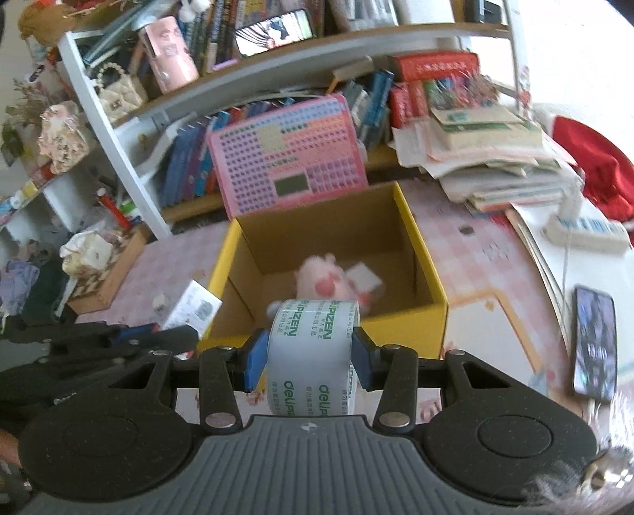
Between the tape roll seen at x=312, y=357 and the surface at x=369, y=158, the one more in the foreground is the tape roll seen at x=312, y=357.
The z-distance from the camera to the surface at x=337, y=371 is 125 mm.
The actual distance between the surface at x=377, y=499 and the tape roll seen at x=312, y=357 is close to 92 mm.
From the viewpoint of this photo, the surface at x=377, y=499 is 36 mm away.
The surface at x=413, y=159 lies at roughly 483 mm from the camera.
Of the surface at x=387, y=166 and the surface at x=429, y=134, the one in front from the camera's view is the surface at x=429, y=134.
Seen from the camera, the surface at x=381, y=476 lies at a depth of 41 mm.
Straight-line distance, the surface at x=387, y=166 to the surface at x=337, y=371: 586 mm.
